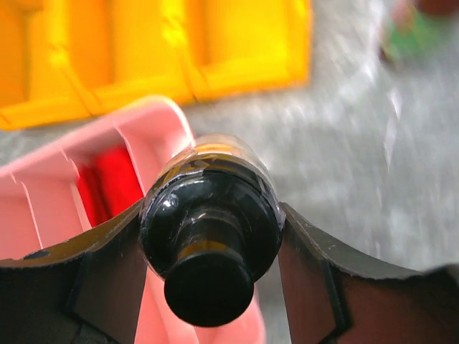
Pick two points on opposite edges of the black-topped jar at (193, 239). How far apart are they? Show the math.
Physical size ≈ 5.7 cm
Endpoints: (148, 261), (277, 200)
Apparent size = √((277 - 148)² + (261 - 200)²) = 143 px
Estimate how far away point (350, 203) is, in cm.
29.6
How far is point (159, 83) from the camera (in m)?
0.295
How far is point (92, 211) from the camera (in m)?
0.260
